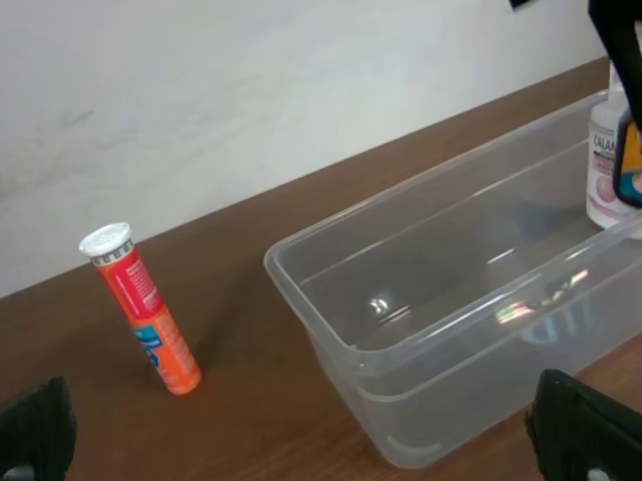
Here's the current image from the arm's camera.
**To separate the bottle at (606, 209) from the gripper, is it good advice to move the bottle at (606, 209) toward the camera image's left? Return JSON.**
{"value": "no"}

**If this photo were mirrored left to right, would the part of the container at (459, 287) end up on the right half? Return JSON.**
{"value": "no"}

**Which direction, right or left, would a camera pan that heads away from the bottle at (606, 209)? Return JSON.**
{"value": "left"}

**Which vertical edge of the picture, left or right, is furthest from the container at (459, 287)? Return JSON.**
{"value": "left"}

